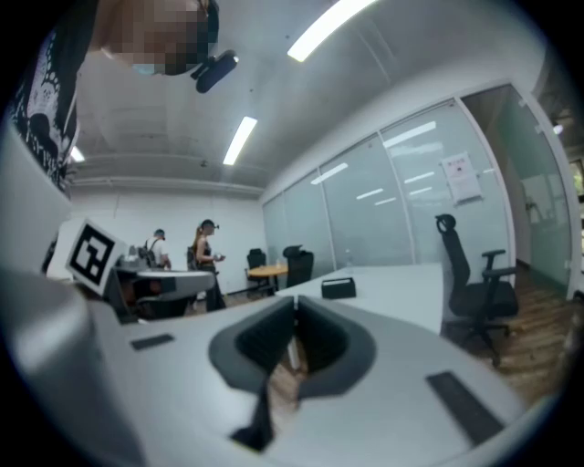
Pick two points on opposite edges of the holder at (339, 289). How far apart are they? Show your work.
Actual span ≈ 19.4 cm
Edge pixels: (321, 288), (355, 288)
Span in pixels = 355 - 321 = 34 px
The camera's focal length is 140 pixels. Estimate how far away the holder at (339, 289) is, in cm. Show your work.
Depth = focal length · actual span / span in pixels = 140 · 19.4 / 34 = 79.9 cm
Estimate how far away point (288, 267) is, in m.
1.730
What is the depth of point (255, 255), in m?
3.568
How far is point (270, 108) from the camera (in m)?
1.936
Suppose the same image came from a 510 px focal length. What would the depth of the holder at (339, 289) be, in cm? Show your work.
Depth = focal length · actual span / span in pixels = 510 · 19.4 / 34 = 291.0 cm
